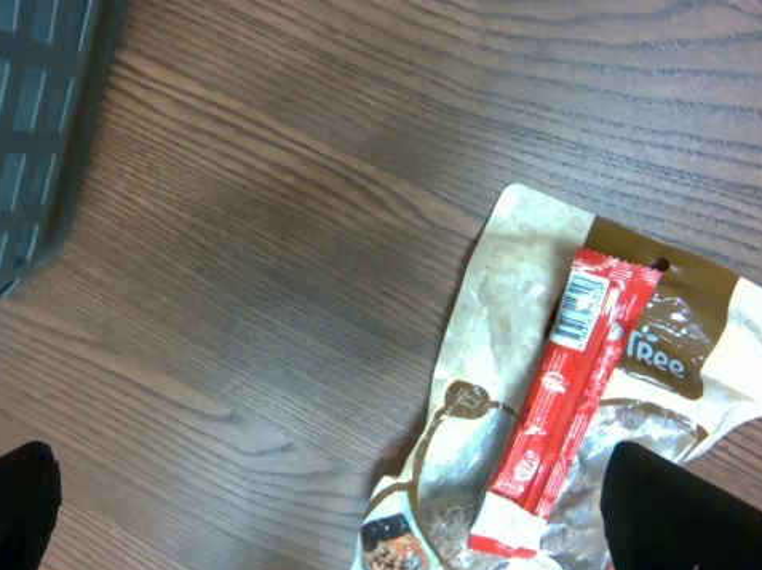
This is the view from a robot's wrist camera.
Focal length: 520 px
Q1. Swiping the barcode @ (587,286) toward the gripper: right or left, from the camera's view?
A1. Left

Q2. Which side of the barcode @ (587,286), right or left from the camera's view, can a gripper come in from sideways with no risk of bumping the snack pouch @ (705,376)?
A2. Left

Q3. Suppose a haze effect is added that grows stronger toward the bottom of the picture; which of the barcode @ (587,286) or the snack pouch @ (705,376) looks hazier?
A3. The snack pouch

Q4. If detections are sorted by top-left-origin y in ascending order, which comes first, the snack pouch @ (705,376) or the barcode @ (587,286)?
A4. The barcode

